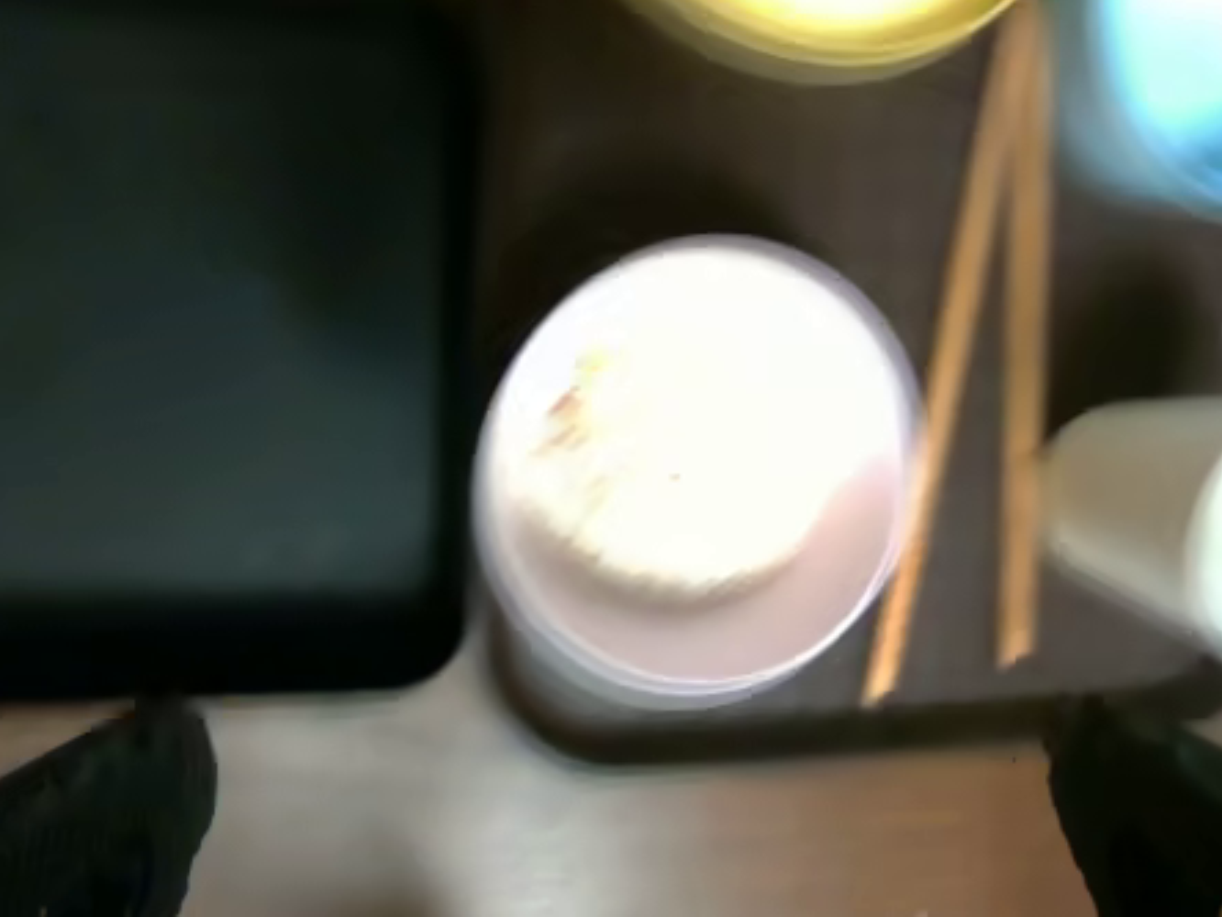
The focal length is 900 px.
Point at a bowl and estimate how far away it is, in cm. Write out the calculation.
Pixel: (653, 654)
Opposite edges: (474, 472), (912, 472)
Apparent size = 912 − 474 = 438 px
True size ≈ 13.1 cm
Distance from the camera = focal length × true size ÷ apparent size = 900 × 13.1 ÷ 438 = 26.9 cm
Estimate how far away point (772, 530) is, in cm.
28.3
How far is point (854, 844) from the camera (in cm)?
31.2
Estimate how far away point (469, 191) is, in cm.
26.0
